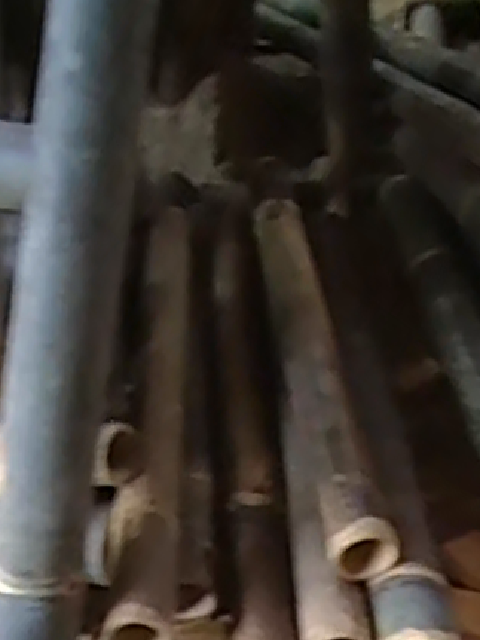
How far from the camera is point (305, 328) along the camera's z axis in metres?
0.952

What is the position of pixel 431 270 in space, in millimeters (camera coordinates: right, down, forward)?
(221, -56, 1101)

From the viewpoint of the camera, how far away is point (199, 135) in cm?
140.7

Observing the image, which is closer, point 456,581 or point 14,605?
point 14,605

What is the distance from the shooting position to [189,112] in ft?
4.711

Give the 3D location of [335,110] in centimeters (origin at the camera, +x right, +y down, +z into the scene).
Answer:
(12.6, -27.9, 127.2)

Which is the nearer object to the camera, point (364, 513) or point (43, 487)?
point (43, 487)

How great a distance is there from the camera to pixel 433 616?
72.8cm

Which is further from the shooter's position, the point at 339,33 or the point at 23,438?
the point at 339,33

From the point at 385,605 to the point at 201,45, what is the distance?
3.056ft

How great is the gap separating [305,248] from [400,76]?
0.334 metres

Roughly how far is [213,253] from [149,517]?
474mm

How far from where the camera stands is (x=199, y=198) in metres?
1.339

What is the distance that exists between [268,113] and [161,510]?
0.836 metres

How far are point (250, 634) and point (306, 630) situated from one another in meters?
0.045

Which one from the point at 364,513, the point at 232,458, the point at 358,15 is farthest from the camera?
the point at 358,15

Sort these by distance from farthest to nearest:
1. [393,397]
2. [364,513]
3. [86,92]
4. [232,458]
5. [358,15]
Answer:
[358,15], [393,397], [232,458], [364,513], [86,92]

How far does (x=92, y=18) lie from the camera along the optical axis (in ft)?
2.013

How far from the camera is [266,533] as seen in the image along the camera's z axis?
0.792 m

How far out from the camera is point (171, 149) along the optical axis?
1.447m

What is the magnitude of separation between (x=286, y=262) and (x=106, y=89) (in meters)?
0.470

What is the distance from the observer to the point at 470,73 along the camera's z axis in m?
1.203

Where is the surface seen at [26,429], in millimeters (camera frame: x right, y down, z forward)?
(-150, 77, 652)
